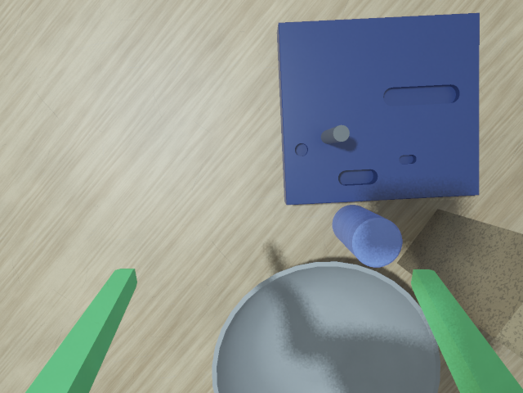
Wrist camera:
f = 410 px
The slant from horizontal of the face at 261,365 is 35 degrees.
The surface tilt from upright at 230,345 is 30 degrees.
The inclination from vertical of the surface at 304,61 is 90 degrees.
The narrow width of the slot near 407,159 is 0.6 cm.
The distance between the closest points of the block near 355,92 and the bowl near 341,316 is 4.0 cm.
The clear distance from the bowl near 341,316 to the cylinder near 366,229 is 0.5 cm.
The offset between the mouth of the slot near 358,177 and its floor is 1.1 cm.
